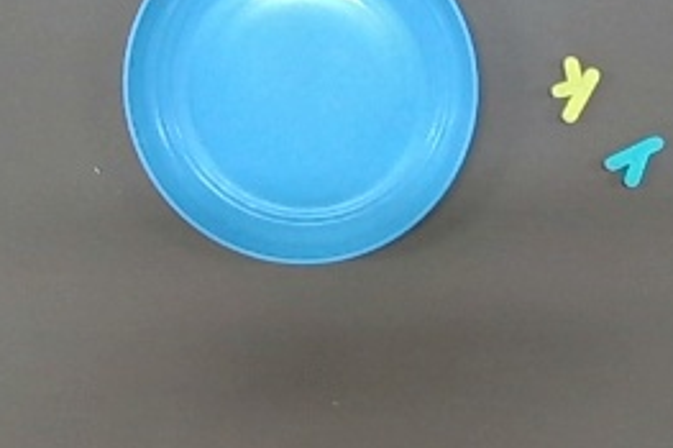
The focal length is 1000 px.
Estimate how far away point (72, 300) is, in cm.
61.0
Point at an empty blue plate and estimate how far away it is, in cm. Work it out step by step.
Location: (298, 83)
Endpoints: (124, 87), (479, 87)
Span in the image = 479 - 124 = 355 px
Actual span: about 20.0 cm
Depth = focal length * actual span / span in the image = 1000 * 20.0 / 355 = 56.3 cm
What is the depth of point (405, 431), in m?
0.615
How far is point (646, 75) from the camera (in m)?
0.564
